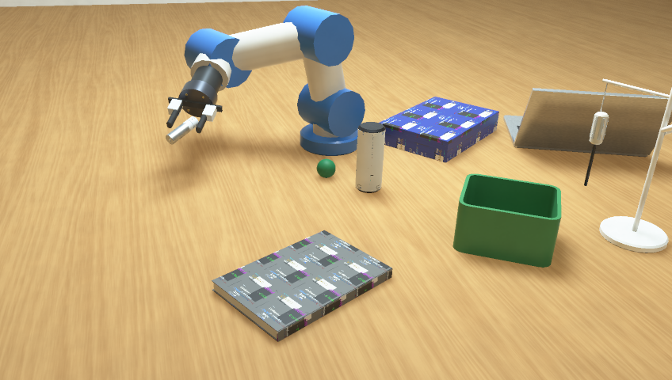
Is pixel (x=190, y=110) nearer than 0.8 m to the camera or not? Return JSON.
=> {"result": false}
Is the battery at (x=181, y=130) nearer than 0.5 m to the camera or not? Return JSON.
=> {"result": false}
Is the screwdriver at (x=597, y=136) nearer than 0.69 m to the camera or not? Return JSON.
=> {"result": false}
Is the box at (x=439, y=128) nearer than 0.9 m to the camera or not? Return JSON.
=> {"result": false}
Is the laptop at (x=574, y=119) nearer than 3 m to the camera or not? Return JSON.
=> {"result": true}
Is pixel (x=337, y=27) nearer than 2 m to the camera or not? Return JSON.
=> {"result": true}
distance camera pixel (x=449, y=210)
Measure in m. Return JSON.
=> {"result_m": 1.148}
